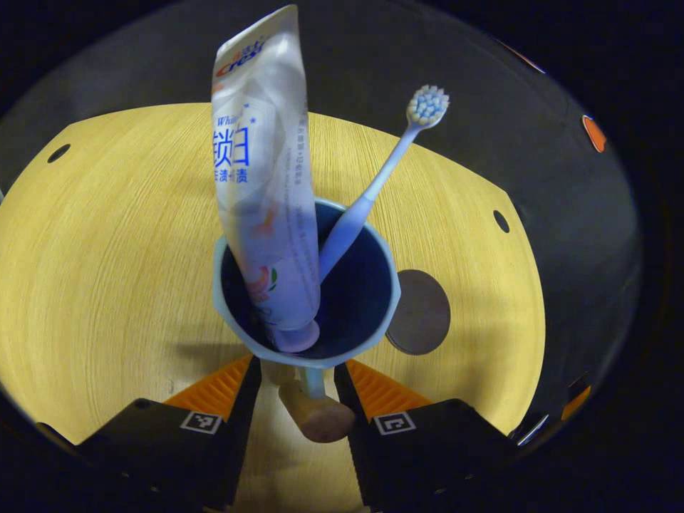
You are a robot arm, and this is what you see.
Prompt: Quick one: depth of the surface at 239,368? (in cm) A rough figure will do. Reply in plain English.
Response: I'd say 11 cm.

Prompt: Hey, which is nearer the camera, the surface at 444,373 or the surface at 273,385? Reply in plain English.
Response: Should be the surface at 273,385.

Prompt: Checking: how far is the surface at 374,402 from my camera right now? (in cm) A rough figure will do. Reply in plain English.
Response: Somewhere near 8 cm.

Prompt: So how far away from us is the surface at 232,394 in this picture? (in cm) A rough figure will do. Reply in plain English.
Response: Depth: 8 cm.

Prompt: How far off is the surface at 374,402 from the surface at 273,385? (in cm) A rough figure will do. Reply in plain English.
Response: ~10 cm

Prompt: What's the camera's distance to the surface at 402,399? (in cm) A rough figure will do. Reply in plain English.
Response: 8 cm from the camera.

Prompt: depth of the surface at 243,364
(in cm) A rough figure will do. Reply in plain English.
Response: I'd say 11 cm.

